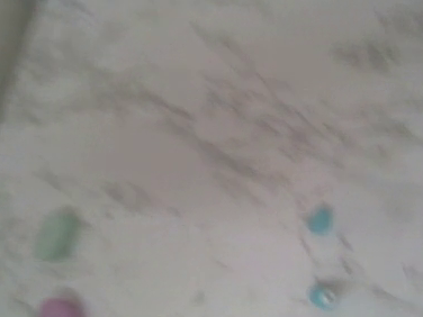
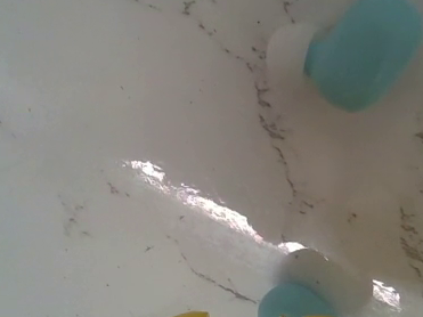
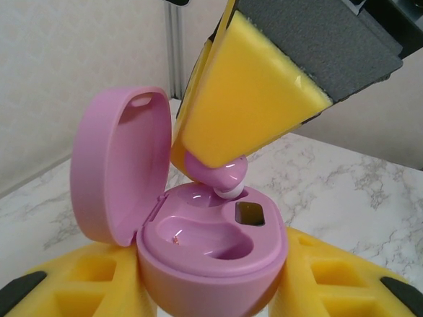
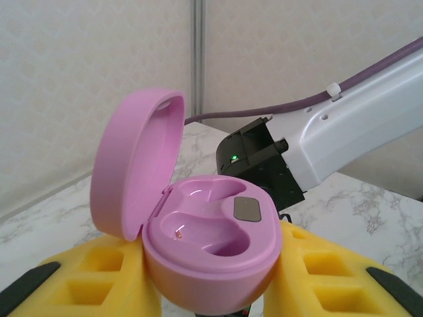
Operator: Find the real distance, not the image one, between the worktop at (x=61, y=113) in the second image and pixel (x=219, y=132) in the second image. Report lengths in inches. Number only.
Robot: 1.7
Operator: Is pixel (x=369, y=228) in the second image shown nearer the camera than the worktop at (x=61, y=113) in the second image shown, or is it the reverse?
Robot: pixel (x=369, y=228) in the second image shown
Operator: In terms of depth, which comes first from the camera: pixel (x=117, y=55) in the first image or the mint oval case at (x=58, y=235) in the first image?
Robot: mint oval case at (x=58, y=235) in the first image
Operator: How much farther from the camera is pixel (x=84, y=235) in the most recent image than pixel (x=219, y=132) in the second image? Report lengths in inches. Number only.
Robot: 15.3
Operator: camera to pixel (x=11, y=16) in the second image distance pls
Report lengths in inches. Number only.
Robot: 4.4
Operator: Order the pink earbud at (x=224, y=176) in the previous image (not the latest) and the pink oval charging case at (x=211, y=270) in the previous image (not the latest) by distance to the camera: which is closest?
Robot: pink oval charging case
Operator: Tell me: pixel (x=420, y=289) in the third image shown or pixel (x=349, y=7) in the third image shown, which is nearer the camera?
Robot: pixel (x=349, y=7) in the third image shown
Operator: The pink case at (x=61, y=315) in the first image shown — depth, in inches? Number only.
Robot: 18.9
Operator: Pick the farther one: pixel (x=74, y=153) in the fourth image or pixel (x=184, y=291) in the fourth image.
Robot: pixel (x=74, y=153) in the fourth image
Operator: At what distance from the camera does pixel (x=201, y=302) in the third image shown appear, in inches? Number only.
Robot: 2.8
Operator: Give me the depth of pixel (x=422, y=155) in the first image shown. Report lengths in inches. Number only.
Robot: 14.1
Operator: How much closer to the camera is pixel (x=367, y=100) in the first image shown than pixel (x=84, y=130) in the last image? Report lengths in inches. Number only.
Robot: 9.0
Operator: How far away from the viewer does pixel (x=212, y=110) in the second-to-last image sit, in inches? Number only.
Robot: 3.1
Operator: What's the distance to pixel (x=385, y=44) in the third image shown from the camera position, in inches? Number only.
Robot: 3.1
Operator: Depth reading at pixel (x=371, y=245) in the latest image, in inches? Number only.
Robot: 19.5
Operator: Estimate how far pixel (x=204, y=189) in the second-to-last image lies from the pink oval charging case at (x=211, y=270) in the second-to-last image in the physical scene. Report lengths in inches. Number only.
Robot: 1.6
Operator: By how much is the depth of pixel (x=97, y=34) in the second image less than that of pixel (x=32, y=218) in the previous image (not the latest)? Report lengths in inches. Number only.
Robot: 15.0
